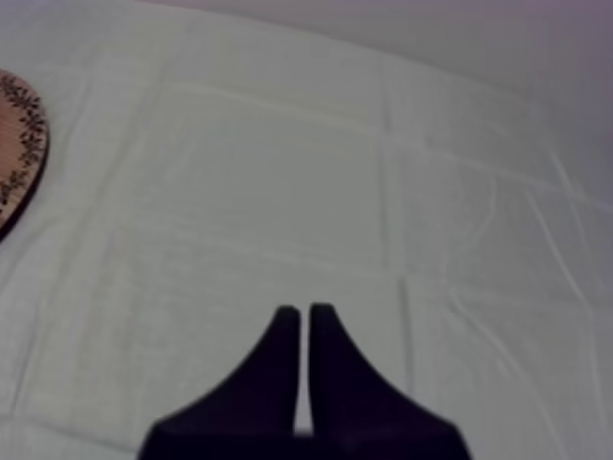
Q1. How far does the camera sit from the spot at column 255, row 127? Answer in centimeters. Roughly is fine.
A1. 44

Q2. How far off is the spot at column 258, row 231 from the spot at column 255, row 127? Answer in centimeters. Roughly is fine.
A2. 13

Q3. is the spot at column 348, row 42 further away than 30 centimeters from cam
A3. Yes

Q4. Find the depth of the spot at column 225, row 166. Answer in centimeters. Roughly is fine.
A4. 40

